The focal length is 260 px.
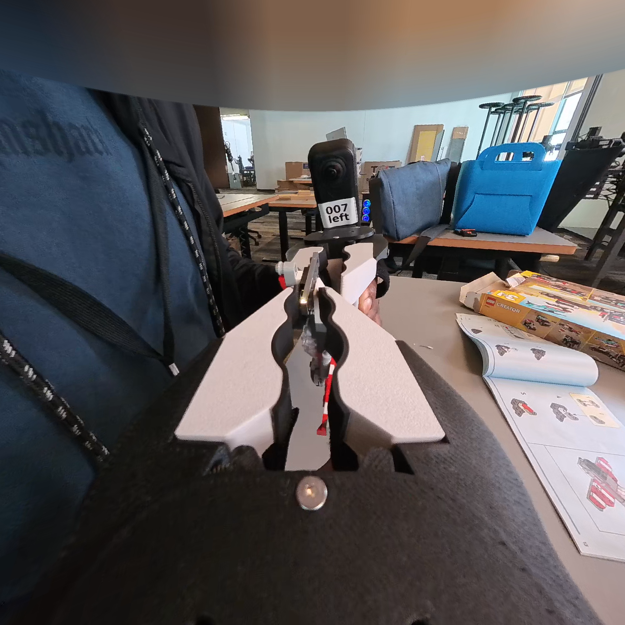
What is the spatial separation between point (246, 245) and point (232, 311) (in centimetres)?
231.4

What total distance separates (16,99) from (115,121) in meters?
0.06

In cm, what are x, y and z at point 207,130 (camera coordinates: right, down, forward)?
(-79.4, -138.1, 198.9)

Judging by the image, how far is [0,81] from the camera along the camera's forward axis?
0.12 meters

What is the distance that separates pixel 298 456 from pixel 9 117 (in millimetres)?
313

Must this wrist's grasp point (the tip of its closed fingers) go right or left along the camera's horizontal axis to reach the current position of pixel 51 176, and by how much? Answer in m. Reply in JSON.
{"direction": "left", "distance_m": 0.133}

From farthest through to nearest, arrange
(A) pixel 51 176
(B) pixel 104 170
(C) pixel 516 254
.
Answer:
(C) pixel 516 254
(B) pixel 104 170
(A) pixel 51 176

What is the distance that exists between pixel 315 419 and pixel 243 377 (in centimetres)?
26.1

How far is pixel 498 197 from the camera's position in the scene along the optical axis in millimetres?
1028

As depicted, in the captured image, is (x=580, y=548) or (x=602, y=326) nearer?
(x=580, y=548)

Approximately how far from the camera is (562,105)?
4.47 metres

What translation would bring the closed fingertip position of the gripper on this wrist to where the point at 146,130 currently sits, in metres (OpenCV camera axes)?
(-0.117, -0.115, 0.034)

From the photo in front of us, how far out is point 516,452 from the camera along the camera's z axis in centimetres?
27.7

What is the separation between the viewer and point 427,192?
1.08m

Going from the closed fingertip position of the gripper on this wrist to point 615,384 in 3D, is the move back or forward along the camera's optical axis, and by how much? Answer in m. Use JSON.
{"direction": "forward", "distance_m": 0.206}

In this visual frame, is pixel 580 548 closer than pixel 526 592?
No

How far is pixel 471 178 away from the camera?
1040mm

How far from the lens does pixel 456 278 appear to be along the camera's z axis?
119.7 cm

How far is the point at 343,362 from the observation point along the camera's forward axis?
86 millimetres

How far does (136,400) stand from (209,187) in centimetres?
24.8

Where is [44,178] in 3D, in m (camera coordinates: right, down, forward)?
(-0.135, -0.068, 0.132)

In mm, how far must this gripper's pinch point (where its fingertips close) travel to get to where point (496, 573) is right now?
128

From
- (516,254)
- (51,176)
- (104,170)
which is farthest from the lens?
(516,254)

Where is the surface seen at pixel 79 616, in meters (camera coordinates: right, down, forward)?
(-0.033, 0.043, 0.037)

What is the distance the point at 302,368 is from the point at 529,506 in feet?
1.14

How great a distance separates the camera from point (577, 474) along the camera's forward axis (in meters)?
0.26

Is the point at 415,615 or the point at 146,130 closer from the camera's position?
the point at 415,615
